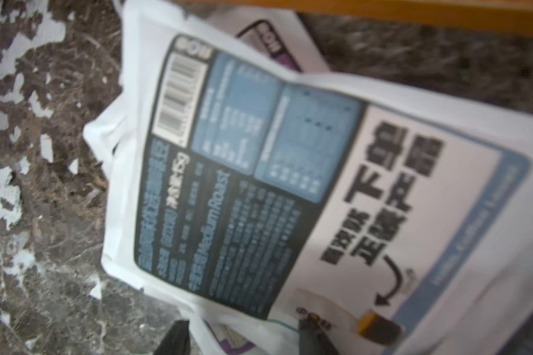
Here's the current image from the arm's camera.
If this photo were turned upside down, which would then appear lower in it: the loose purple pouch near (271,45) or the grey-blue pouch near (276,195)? the loose purple pouch
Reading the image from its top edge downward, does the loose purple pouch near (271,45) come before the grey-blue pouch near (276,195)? yes
